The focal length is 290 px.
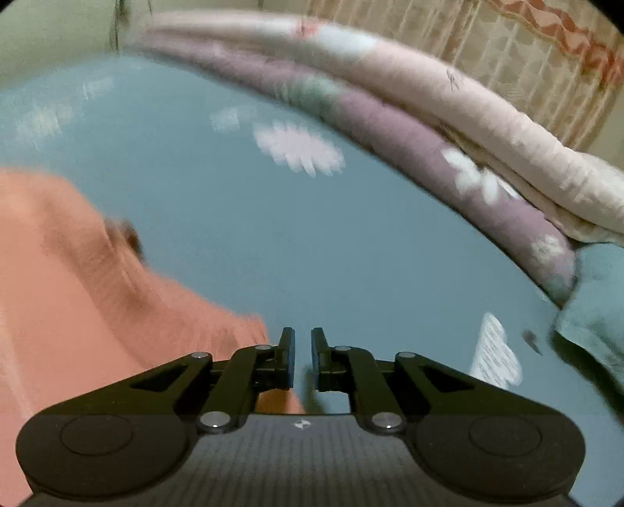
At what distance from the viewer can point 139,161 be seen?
303 mm

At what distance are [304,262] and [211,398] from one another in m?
0.205

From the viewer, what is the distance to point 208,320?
0.157 meters

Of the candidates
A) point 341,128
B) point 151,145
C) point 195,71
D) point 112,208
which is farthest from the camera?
point 195,71

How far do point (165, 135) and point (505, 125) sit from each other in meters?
0.531

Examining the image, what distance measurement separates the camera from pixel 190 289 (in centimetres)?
21.2

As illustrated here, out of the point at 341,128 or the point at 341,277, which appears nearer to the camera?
the point at 341,277

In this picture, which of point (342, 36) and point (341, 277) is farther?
point (342, 36)

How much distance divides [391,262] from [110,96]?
63.2 cm

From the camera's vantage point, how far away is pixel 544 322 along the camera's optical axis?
30.6 centimetres

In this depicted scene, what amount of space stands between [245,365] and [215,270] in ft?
0.528

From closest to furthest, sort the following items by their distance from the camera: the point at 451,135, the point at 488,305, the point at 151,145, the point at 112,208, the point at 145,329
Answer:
the point at 145,329, the point at 112,208, the point at 488,305, the point at 151,145, the point at 451,135

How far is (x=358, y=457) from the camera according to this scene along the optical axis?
44 millimetres

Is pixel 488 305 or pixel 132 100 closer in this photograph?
pixel 488 305

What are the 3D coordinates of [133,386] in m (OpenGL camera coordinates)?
(-0.045, -0.031, -0.063)

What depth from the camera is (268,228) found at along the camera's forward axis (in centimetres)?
27.9

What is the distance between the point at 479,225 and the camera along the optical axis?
0.420 meters

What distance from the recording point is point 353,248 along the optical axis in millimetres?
294

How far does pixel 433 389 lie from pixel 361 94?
21.49 inches

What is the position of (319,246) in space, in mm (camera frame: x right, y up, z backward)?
(18, 22, -281)

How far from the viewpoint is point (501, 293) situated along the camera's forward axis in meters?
0.316

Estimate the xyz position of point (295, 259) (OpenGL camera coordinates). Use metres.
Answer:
(-0.005, 0.009, -0.262)

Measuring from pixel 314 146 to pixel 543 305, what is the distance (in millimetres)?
448
